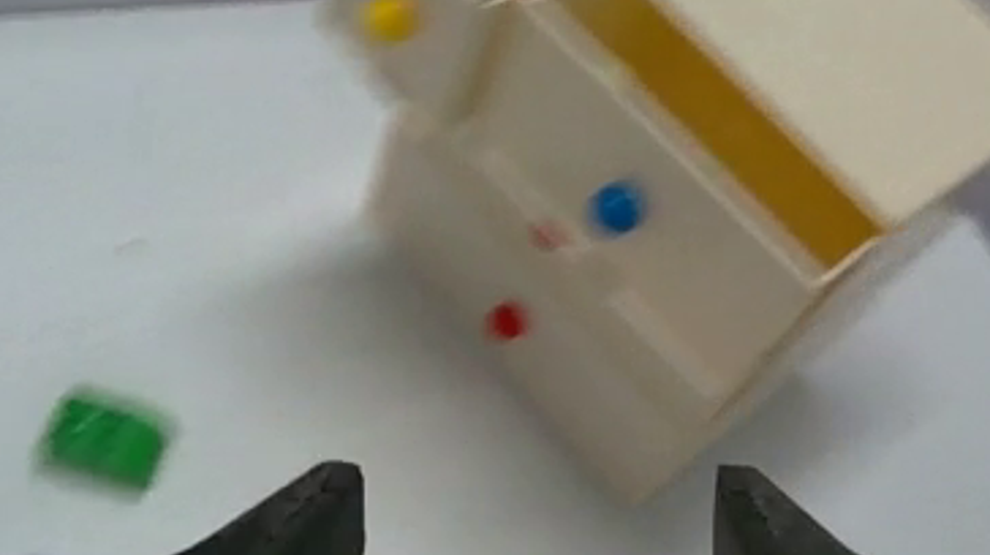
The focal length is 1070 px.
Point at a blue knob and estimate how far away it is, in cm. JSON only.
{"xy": [621, 208], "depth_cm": 38.4}
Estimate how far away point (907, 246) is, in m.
0.465
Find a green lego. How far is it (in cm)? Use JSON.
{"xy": [107, 439], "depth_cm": 46.3}
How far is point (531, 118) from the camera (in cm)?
40.0
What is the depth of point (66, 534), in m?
0.456
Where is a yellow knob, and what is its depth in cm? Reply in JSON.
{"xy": [390, 14], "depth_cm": 39.7}
